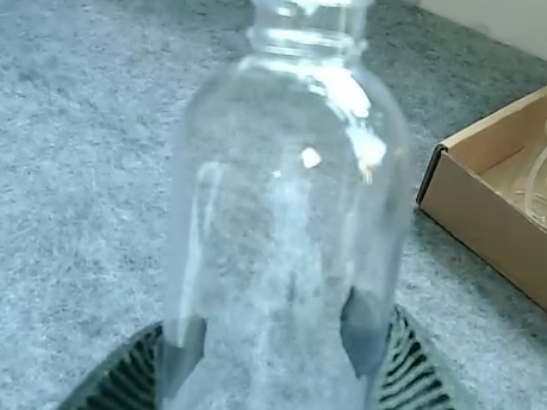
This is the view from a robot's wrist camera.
How far back from the lens is the point at (368, 51) (centimetres)? Just the number. 40.7
How far back from the lens is the point at (111, 199) (centimetres)? Just the number. 27.3
How far back from the lens is the point at (545, 260) (centimetres)? Just the number. 23.3
How far back from the lens is the point at (148, 260) (centimetres)? Just the number. 24.8
How far back from the lens is the point at (148, 151) (centimetres)? Just the number. 30.1
How far back from the lens is the point at (122, 161) (centimetres)? Just the number. 29.4
What is the depth value of the point at (447, 186) (centimetres)? Just the number. 26.1
How far do you reckon the point at (368, 51) is from the point at (111, 199) (centimetres)? Just the number. 23.3
